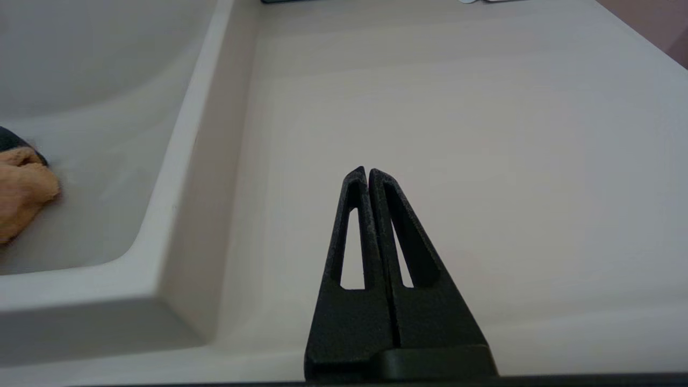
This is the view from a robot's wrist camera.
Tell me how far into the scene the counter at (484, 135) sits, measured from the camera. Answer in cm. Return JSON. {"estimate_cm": 26.2}
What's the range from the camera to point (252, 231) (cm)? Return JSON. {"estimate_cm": 22.5}
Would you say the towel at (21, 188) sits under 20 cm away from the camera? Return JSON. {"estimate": false}
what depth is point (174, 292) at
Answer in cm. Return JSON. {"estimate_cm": 15.5}
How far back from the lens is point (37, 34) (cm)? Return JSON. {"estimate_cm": 35.4}
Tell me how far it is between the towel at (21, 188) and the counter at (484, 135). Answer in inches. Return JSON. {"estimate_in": 14.4}
